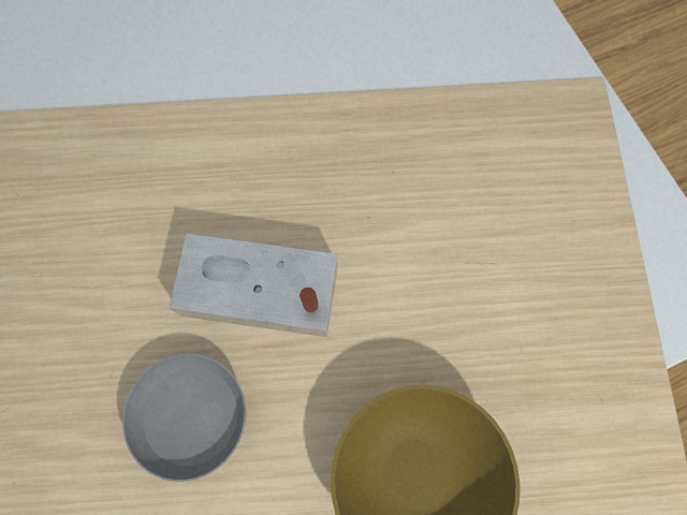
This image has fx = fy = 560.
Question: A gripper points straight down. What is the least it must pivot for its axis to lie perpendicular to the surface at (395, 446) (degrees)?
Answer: 4°.

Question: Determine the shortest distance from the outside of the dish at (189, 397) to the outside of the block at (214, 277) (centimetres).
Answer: 3.0 centimetres.

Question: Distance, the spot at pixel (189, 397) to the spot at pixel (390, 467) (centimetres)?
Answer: 16.3 centimetres.

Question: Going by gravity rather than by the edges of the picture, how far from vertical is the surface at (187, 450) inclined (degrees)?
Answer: 90°.

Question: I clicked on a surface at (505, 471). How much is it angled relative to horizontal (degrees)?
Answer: 72°.

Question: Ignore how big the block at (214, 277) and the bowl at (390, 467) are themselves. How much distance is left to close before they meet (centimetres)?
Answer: 6.2 centimetres.

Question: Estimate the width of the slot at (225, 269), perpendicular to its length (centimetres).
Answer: 2.0 centimetres.

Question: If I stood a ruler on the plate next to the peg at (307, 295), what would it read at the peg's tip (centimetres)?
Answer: 3.6 centimetres.

